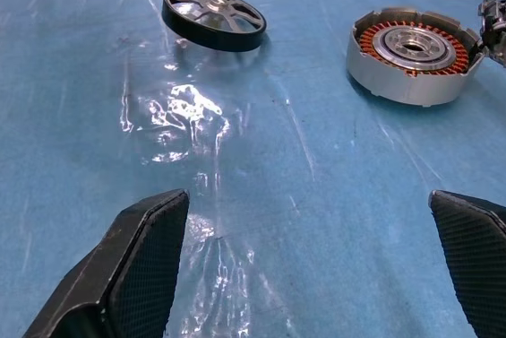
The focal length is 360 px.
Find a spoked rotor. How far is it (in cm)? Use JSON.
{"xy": [212, 18], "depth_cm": 26.4}
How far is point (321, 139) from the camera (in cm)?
22.8
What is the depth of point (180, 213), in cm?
9.4
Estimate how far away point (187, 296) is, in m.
0.161
